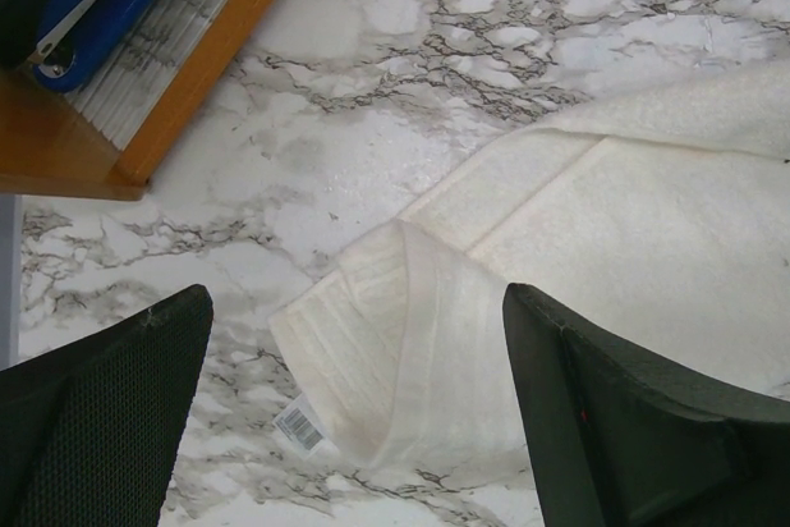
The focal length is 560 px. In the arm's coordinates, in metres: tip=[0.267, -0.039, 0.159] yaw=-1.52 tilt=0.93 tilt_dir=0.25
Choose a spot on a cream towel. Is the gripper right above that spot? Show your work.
Cream towel: at (704, 246)
Spot straight below the gripper: (436, 269)
Offset right in the image ~ 0.129 m
Offset up in the image ~ 0.012 m
Image right, in the arm's axes = (cos(yaw), sin(yaw)) = (cos(-1.52), sin(-1.52)) = (0.051, -0.999)
Image up, in the arm's axes = (-sin(yaw), cos(yaw)) = (0.999, 0.051)
Move = offset right * image right + offset up * image up = 0.129 * (0.051, -0.999) + 0.012 * (0.999, 0.051) = (0.019, -0.128) m
Target = tip + move = (0.267, -0.039) + (0.019, -0.128) = (0.286, -0.167) m
Length of the move = sqrt(0.019**2 + (-0.128)**2) = 0.129 m
Lined up (within 0.02 m)? 0.129 >= 0.02, so no
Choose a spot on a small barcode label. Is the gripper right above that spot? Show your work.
Small barcode label: at (299, 425)
Spot straight below the gripper: (436, 269)
Offset right in the image ~ -0.079 m
Offset up in the image ~ -0.089 m
Image right, in the arm's axes = (cos(yaw), sin(yaw)) = (cos(-1.52), sin(-1.52)) = (0.051, -0.999)
Image up, in the arm's axes = (-sin(yaw), cos(yaw)) = (0.999, 0.051)
Move = offset right * image right + offset up * image up = -0.079 * (0.051, -0.999) + (-0.089) * (0.999, 0.051) = (-0.093, 0.074) m
Target = tip + move = (0.267, -0.039) + (-0.093, 0.074) = (0.174, 0.035) m
Length of the move = sqrt((-0.093)**2 + 0.074**2) = 0.119 m
Lined up (within 0.02 m)? 0.119 >= 0.02, so no
